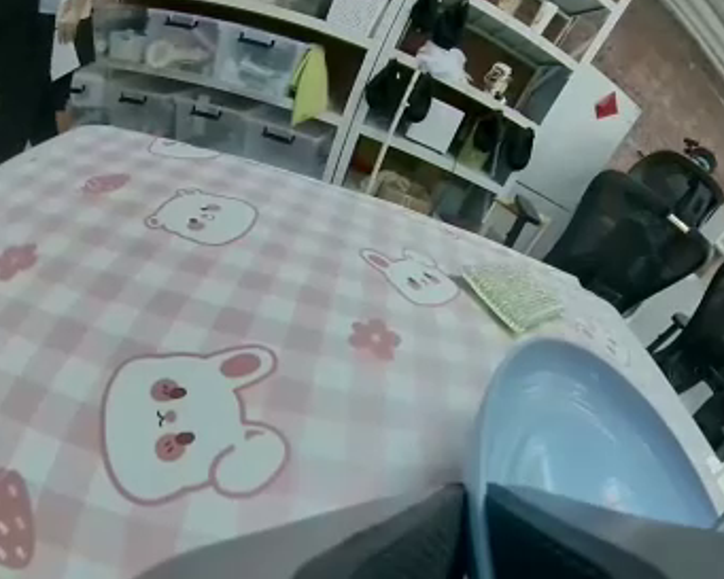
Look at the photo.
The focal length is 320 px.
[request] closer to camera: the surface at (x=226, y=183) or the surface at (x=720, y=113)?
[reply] the surface at (x=226, y=183)
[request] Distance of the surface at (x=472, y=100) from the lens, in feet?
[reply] approximately 6 feet
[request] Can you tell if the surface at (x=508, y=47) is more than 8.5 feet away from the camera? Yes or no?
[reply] no
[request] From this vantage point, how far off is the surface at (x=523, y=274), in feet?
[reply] approximately 1 foot
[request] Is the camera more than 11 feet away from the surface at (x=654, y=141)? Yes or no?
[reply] no
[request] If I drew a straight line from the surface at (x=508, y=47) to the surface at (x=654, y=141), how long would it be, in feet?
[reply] approximately 5 feet
